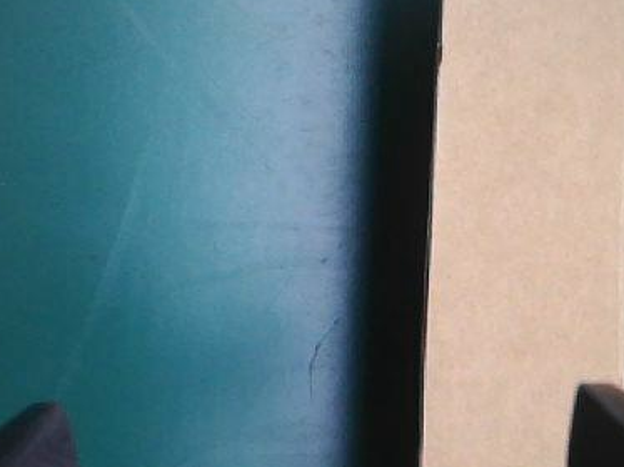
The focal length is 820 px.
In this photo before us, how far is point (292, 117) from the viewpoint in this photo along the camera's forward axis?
0.892ft

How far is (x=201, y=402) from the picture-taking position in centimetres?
26.1

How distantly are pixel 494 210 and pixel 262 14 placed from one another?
100mm

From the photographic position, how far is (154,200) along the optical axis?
0.858ft

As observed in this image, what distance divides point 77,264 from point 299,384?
8.0 cm

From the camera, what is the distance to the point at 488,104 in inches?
9.59

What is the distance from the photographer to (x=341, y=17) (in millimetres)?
277

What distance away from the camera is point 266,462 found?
26.4 cm

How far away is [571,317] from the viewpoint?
265 mm

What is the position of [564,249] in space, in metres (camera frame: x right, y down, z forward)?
(0.081, 0.005, 0.265)

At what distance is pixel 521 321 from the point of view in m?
0.248

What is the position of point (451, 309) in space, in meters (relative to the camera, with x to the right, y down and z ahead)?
(0.039, 0.021, 0.230)

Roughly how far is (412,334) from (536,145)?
0.074 metres

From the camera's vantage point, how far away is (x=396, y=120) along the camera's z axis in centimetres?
27.9

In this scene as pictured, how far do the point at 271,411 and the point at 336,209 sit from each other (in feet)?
0.227

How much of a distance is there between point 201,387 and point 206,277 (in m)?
0.035

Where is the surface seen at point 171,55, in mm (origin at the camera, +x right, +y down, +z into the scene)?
(-45, -57, 265)

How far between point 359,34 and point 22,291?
0.137 meters
